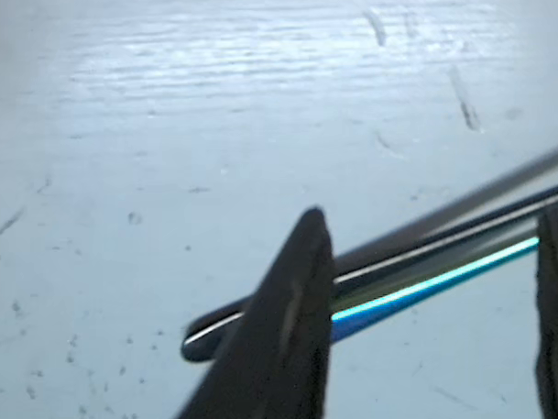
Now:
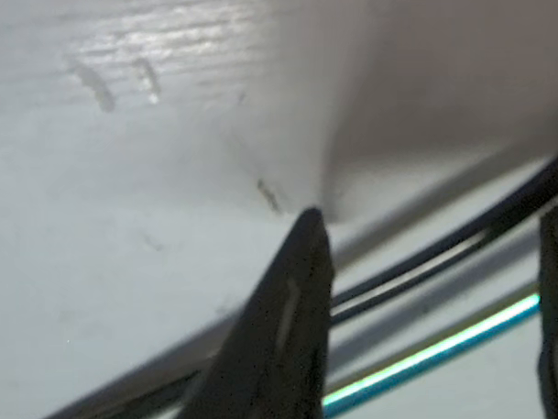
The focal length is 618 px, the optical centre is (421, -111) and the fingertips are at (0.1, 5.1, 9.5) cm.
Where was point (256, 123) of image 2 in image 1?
[471, 64]
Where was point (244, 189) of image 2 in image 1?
[452, 111]
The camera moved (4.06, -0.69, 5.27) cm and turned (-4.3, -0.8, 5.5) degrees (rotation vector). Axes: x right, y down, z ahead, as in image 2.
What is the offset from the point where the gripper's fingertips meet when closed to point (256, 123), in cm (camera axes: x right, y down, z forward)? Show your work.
Same point in image 1: (471, 64)
Lens distortion: small
With the camera's turn undone = (471, 64) rotated by (4.3, 0.8, -5.5) degrees = (493, 9)
Parallax in x = 493 − 256 = 237 px
Pixels from centre = 493 − 421 = 72 px
Depth = (focal length × move right − pixels from centre × move ahead) ÷ parallax = (618 × 4.06 − 72 × 5.27) ÷ 237 = (2509.08 − 379.44) ÷ 237 = 2129.64 ÷ 237 = 9.0 cm
Right of the camera ≈ -2.4 cm
Down from the camera ≈ 3.2 cm
Offset = (right, down, depth) − fingertips = (-2.4, 3.2, 9.0) − (0.1, 5.1, 9.5) = (-2.5, -1.9, -0.5) cm
Is that point where the fingertips would close? no
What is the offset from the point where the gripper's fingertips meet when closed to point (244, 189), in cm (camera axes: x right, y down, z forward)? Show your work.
Same point in image 1: (452, 111)
Lens distortion: small
With the camera's turn undone = (452, 111) rotated by (4.3, 0.8, -5.5) degrees = (478, 56)
Parallax in x = 478 − 244 = 234 px
Pixels from centre = 478 − 421 = 57 px
Depth = (focal length × move right − pixels from centre × move ahead) ÷ parallax = (618 × 4.06 − 57 × 5.27) ÷ 234 = (2509.08 − 300.39) ÷ 234 = 2208.69 ÷ 234 = 9.4 cm
Right of the camera ≈ -2.7 cm
Down from the camera ≈ 4.3 cm
Offset = (right, down, depth) − fingertips = (-2.7, 4.3, 9.4) − (0.1, 5.1, 9.5) = (-2.8, -0.8, -0.1) cm
Is that point where the fingertips would close? maybe
